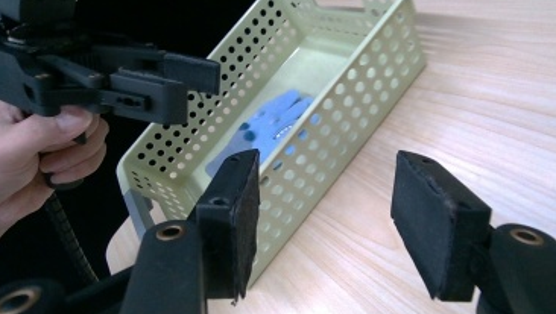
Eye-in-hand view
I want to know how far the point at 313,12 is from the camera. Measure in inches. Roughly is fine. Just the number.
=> 15
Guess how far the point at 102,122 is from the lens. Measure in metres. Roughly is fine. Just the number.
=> 0.26
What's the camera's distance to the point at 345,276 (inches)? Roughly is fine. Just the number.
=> 10
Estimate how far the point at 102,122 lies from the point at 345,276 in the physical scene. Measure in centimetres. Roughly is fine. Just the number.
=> 22
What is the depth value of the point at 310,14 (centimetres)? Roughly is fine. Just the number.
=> 39
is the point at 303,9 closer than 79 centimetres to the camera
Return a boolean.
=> true
